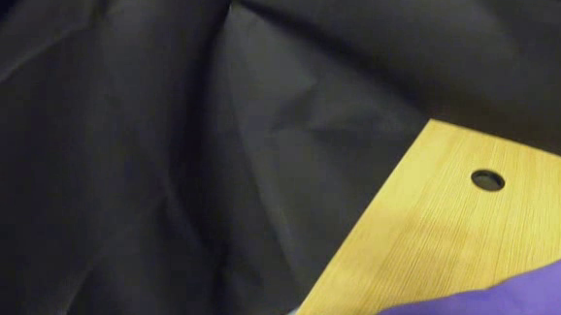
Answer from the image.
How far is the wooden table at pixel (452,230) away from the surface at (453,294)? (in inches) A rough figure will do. Roughly 4 in
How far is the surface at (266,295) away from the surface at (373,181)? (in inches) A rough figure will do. Roughly 22 in
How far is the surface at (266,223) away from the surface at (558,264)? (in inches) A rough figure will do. Roughly 28 in
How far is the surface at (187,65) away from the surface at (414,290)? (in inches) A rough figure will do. Roughly 24 in
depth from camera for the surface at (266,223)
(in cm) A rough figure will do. Roughly 85 cm
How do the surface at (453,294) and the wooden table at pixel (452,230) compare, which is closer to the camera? The surface at (453,294)
